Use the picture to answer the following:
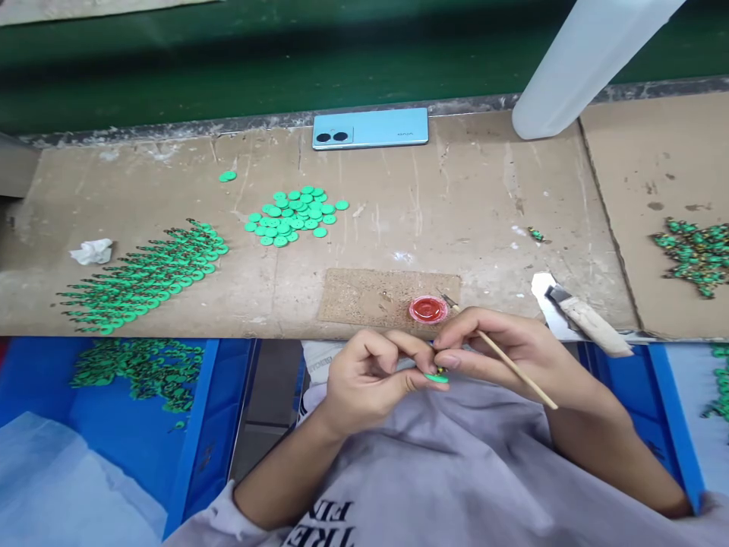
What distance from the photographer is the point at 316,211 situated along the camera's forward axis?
32.3 centimetres

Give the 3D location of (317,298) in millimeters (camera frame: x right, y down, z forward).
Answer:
(-59, 42, 301)

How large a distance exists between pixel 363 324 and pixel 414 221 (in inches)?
7.12

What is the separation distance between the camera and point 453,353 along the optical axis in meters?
0.167

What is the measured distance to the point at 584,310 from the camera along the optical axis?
0.825 ft

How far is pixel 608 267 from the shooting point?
269 mm

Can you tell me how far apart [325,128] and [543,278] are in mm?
391

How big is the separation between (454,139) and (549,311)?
31.6 cm

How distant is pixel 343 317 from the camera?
0.287 meters

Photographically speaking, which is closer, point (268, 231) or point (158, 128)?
point (268, 231)

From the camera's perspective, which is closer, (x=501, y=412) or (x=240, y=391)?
(x=501, y=412)

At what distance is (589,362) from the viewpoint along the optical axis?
45.4 centimetres

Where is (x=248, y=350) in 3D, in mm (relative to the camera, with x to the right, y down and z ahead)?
(-240, 210, 504)

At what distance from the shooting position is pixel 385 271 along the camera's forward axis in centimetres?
29.4

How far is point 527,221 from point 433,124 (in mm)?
223

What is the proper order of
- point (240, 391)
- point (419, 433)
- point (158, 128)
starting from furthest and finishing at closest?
point (240, 391) → point (158, 128) → point (419, 433)

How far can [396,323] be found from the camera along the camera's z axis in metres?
0.280

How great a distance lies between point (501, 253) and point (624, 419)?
211mm

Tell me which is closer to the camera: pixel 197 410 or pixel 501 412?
pixel 501 412

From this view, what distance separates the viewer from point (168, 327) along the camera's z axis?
12.45 inches

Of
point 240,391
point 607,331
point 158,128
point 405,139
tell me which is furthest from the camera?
point 240,391

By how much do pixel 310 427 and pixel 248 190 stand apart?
38.0 centimetres

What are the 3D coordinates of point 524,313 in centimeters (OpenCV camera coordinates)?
(18.0, 6.0, 26.7)
